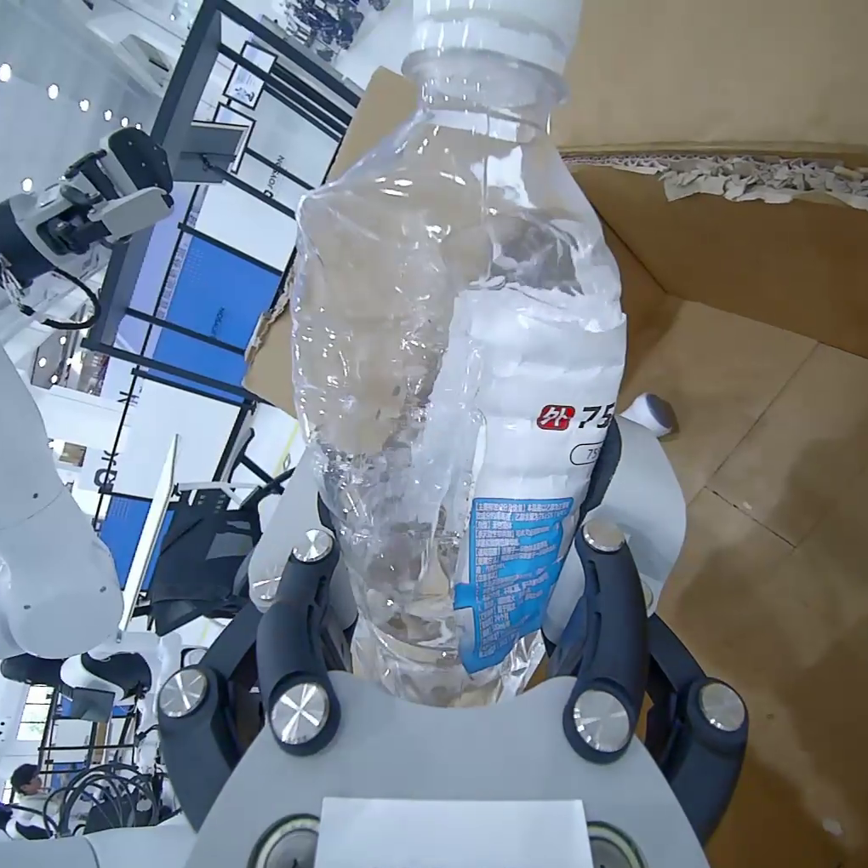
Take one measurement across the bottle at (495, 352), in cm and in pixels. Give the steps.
Real span ≈ 6.8 cm
Opposite edges: (294, 352), (624, 352)
Span in pixels = 624 - 294 = 330 px
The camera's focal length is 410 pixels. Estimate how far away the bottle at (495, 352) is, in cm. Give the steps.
Distance = focal length × real span / span in pixels = 410 × 6.8 / 330 = 8.4 cm
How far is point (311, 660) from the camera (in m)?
0.067
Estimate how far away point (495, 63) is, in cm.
6.8
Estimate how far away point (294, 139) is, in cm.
340.7
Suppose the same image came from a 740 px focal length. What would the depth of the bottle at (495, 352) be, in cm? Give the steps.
Distance = focal length × real span / span in pixels = 740 × 6.8 / 330 = 15.2 cm
